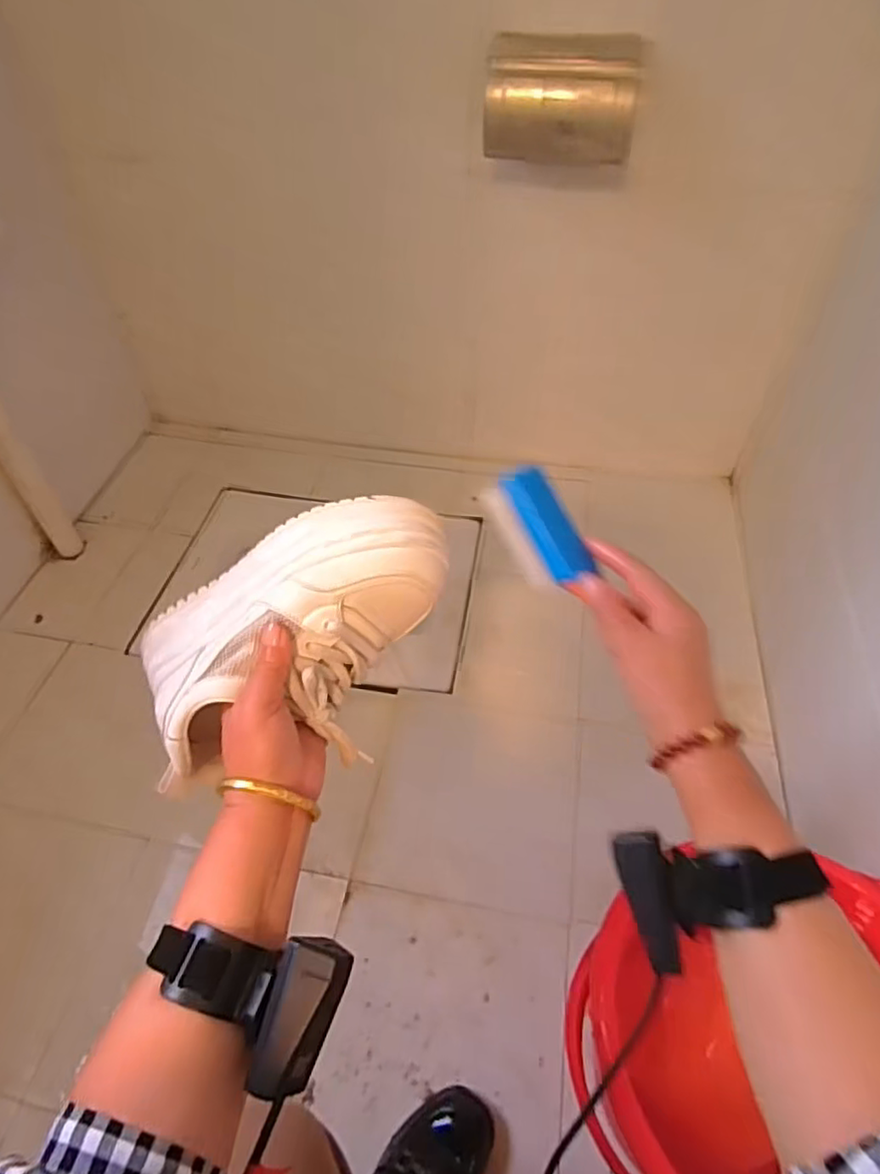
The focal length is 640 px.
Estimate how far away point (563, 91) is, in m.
0.860
